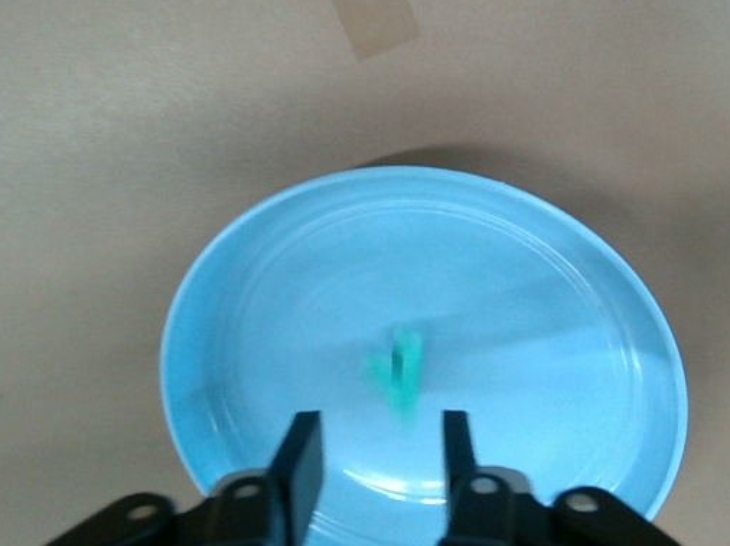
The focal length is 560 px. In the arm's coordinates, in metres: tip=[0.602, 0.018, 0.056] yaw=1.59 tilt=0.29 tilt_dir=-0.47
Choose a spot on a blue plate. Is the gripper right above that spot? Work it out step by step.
Blue plate: pixel (427, 355)
Spot straight below the gripper: (410, 340)
Offset right in the image ≈ 0.006 m
Offset up in the image ≈ -0.007 m
Image right, in the arm's axes = (cos(yaw), sin(yaw)) = (cos(1.59), sin(1.59)) = (-0.019, 1.000)
Image up, in the arm's axes = (-sin(yaw), cos(yaw)) = (-1.000, -0.019)
Move = offset right * image right + offset up * image up = 0.006 * (-0.019, 1.000) + (-0.007) * (-1.000, -0.019) = (0.007, 0.006) m
Target = tip + move = (0.602, 0.018) + (0.007, 0.006) = (0.609, 0.024) m
Distance to move = sqrt(0.007^2 + 0.006^2) = 0.009 m
Lined up (within 0.02 m)? 0.009 < 0.02, so yes
